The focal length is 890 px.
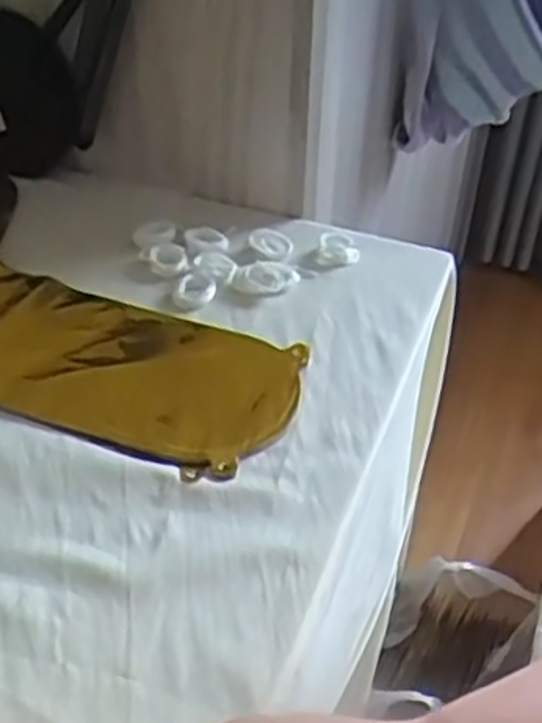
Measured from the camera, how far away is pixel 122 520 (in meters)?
0.478

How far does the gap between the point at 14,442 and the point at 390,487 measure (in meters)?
0.273

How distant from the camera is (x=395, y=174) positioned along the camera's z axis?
1033 millimetres

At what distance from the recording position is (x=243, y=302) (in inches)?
25.13

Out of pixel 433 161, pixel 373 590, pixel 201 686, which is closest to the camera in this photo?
pixel 201 686

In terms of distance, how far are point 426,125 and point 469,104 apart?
0.166 feet

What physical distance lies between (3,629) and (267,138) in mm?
428

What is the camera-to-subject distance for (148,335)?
60.2 centimetres

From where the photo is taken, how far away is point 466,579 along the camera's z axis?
39.90 inches

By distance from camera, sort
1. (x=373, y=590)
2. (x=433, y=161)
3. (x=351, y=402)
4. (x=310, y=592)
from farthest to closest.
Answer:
(x=433, y=161)
(x=373, y=590)
(x=351, y=402)
(x=310, y=592)

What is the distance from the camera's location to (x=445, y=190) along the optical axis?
111.8cm

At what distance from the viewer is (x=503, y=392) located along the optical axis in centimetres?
182.1

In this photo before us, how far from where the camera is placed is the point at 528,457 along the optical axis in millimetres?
1803

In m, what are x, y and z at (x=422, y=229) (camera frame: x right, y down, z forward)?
(0.187, -0.157, 1.148)

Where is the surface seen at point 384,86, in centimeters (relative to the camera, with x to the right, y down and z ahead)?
(11.1, -26.0, 93.0)

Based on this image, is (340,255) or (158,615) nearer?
(158,615)

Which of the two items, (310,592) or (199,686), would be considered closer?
(199,686)

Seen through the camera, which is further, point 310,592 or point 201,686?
point 310,592

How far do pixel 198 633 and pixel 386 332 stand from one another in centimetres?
27.0

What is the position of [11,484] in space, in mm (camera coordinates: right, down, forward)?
(-147, 70, 497)

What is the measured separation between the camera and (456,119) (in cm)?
101.8

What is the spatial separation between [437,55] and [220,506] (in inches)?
24.05

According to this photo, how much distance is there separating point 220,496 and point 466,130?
0.674 metres
